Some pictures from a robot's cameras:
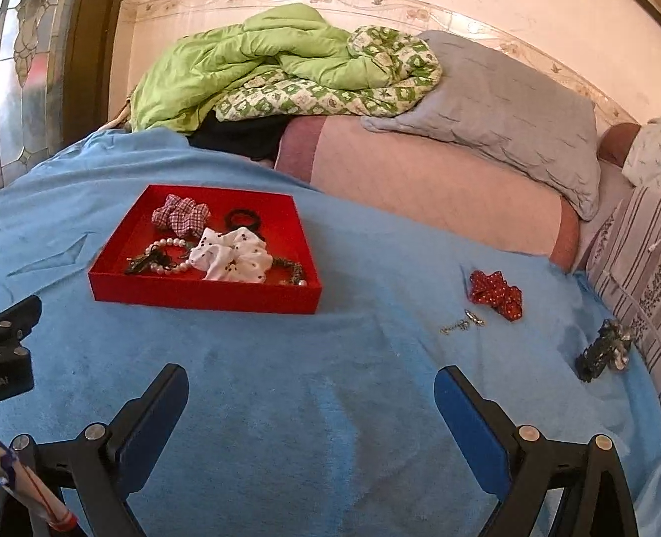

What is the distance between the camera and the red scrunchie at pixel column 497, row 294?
15.0 inches

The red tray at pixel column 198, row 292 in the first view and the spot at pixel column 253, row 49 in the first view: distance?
25.9 inches

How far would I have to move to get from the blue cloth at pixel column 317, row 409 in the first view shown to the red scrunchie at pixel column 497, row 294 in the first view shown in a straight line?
11.9 inches

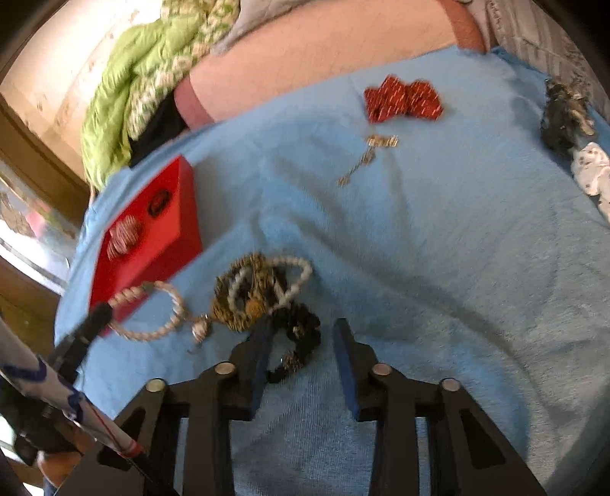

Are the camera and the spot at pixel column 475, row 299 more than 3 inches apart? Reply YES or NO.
YES

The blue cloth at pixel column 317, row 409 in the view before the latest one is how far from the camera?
8.6 inches

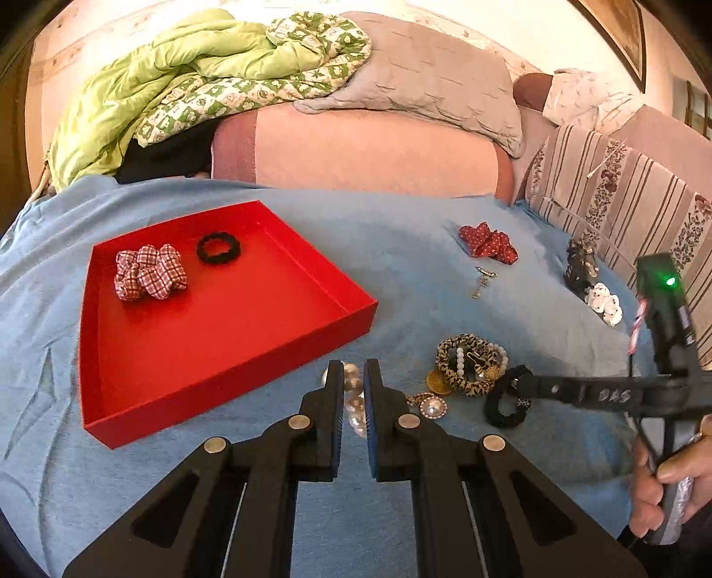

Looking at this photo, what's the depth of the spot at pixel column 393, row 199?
20.6 inches

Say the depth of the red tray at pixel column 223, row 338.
8.0 inches

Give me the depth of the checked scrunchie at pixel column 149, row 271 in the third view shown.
7.9 inches

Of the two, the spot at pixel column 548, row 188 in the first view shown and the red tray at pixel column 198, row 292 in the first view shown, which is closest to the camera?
The red tray at pixel column 198, row 292 in the first view shown

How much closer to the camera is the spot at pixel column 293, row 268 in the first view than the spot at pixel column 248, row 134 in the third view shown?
4.0 inches

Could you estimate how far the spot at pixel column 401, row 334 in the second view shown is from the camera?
4.6 inches

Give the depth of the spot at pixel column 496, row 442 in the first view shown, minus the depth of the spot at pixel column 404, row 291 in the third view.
-9.0 inches

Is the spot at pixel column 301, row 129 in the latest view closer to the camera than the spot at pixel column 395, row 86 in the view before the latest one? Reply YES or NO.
NO

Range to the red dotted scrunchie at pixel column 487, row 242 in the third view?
14.5 inches

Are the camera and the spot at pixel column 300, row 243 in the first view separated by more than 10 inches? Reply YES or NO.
YES

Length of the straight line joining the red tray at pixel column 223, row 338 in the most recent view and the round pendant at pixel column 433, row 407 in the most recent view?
6.7 inches

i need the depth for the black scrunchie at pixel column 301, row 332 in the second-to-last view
5.3 inches

